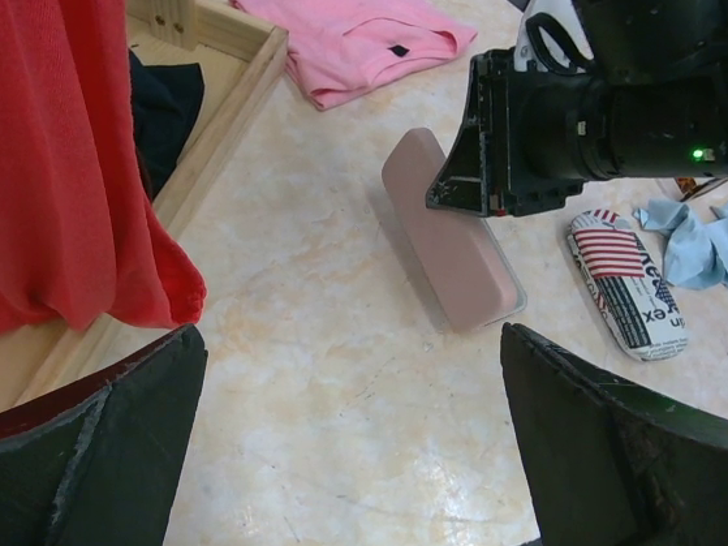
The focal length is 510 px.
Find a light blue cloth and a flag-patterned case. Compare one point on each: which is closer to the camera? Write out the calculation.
Light blue cloth: at (709, 239), depth: about 54.7 cm
Flag-patterned case: at (630, 300), depth: about 46.6 cm
Depths: 46.6 < 54.7
Closer to the camera: flag-patterned case
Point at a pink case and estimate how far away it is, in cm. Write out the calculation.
Location: (448, 252)
Opposite edges: (397, 144), (494, 322)
Apparent size = sqrt((494 - 397)^2 + (322 - 144)^2) = 203 px
Physical size: about 16.7 cm
Distance from the camera = focal length * physical size / apparent size = 510 * 16.7 / 203 = 42.0 cm
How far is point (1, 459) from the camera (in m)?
0.064
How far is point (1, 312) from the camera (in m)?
0.343
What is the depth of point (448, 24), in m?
0.627
